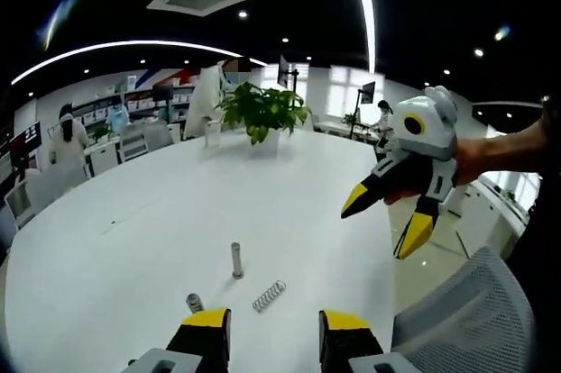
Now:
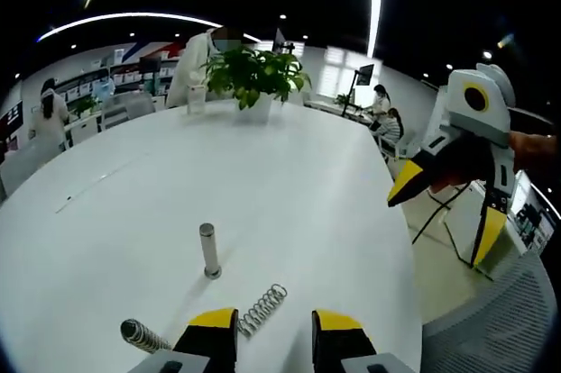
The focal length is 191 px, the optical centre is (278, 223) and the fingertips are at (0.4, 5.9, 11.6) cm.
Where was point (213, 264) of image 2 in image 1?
[238, 269]
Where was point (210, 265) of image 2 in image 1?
[236, 269]
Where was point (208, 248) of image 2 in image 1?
[236, 258]
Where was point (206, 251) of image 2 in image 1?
[235, 260]
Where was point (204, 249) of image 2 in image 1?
[233, 258]
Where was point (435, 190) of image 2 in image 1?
[388, 203]
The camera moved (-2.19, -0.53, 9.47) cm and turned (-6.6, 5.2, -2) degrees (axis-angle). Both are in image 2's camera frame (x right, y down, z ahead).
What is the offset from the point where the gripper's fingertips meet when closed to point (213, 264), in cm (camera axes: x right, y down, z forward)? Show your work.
In image 1: (238, 269)
Lens distortion: small
With the camera's turn undone = (238, 269) rotated by (6.6, -5.2, 2) degrees = (219, 245)
Disparity in y = 245 − 264 = -19 px
Pixels from centre = 245 − 223 = 22 px
Depth = (focal length × move down − pixels from centre × move ahead) ÷ disparity = (191 × (-0.53) − 22 × 9.47) ÷ (-19) = (-101.23 − 208.34) ÷ (-19) = -309.57 ÷ (-19) = 16.3 cm
Right of the camera ≈ -5.9 cm
Down from the camera ≈ 3.7 cm
From the fingertips = (right, down, depth) − fingertips = (-5.9, 3.7, 16.3) − (0.4, 5.9, 11.6) = (-6.3, -2.2, 4.7) cm
Between the fingers? no
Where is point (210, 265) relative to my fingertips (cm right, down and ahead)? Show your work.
In image 1: (236, 269)
Lens distortion: small
With the camera's turn undone = (236, 269) rotated by (6.6, -5.2, 2) degrees = (217, 245)
Disparity in y = 245 − 265 = -20 px
Pixels from centre = 245 − 223 = 22 px
Depth = (focal length × move down − pixels from centre × move ahead) ÷ disparity = (191 × (-0.53) − 22 × 9.47) ÷ (-20) = (-101.23 − 208.34) ÷ (-20) = -309.57 ÷ (-20) = 15.5 cm
Right of the camera ≈ -5.8 cm
Down from the camera ≈ 3.6 cm
From the fingertips = (right, down, depth) − fingertips = (-5.8, 3.6, 15.5) − (0.4, 5.9, 11.6) = (-6.2, -2.3, 3.9) cm
Between the fingers? no
